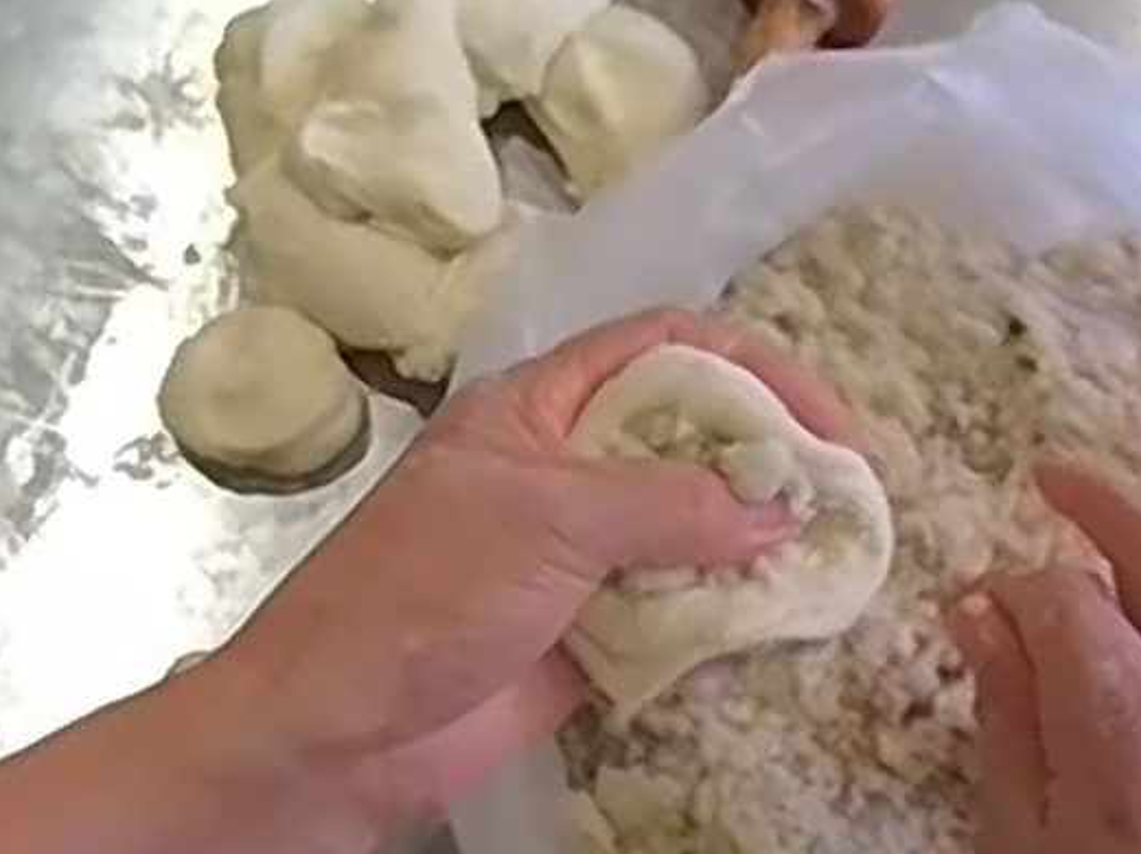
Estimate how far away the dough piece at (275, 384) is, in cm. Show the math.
Edges: (157, 400), (368, 400)
Physical size ≈ 6.1 cm
Size in the image = 368 − 157 = 211 px
Focal length ≈ 1700 px
Depth = focal length × physical size / size in the image = 1700 × 6.1 / 211 = 49.1 cm
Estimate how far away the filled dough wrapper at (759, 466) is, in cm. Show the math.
Edges: (654, 346), (652, 702)
Physical size ≈ 7.8 cm
Size in the image = √((654 − 652)² + (702 − 346)²) = 356 px
Depth = focal length × physical size / size in the image = 1700 × 7.8 / 356 = 37.2 cm
